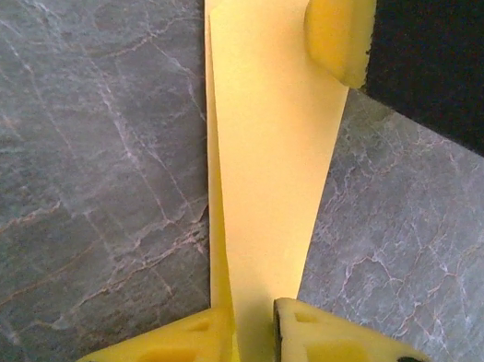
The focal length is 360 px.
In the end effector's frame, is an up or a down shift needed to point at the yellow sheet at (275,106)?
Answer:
To aim directly at the yellow sheet at (275,106), the end effector must shift, in its own frame, up.
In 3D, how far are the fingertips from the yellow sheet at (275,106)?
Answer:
The yellow sheet at (275,106) is located 5.9 cm from the end effector's fingertips.
